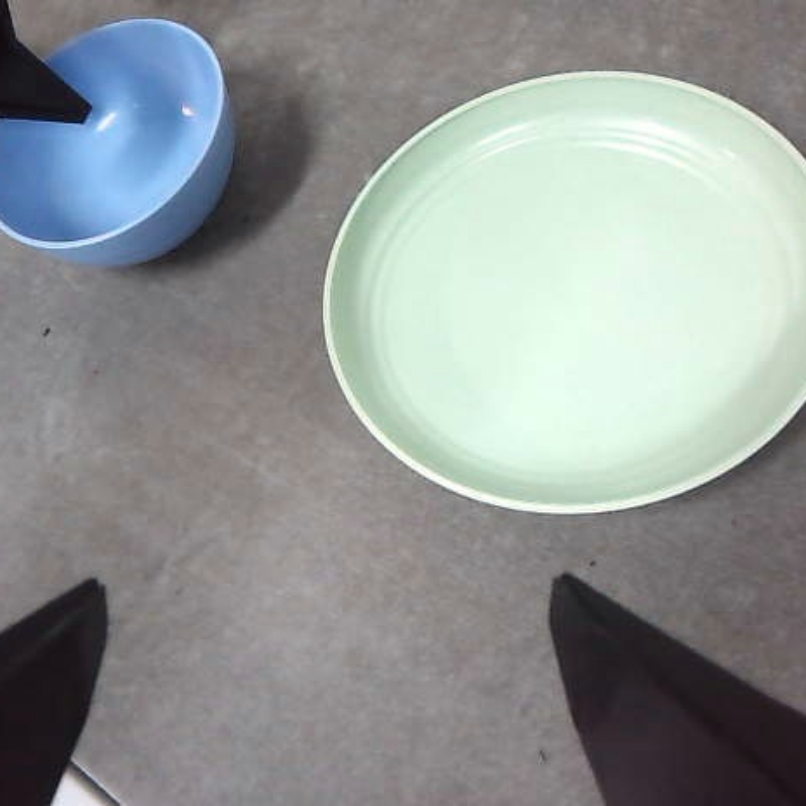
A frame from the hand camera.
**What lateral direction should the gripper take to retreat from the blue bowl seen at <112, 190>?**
right

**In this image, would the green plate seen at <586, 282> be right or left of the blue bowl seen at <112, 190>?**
right

